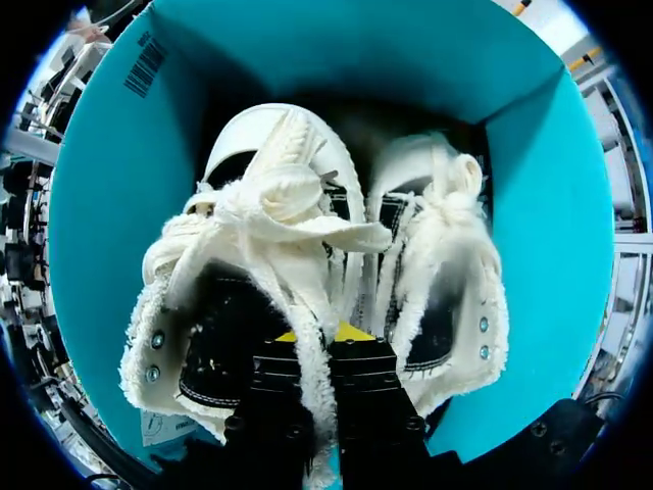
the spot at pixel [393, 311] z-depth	4.3 in.
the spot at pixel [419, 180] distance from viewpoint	4.9 in.
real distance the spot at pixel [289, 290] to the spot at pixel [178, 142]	4.9 in.
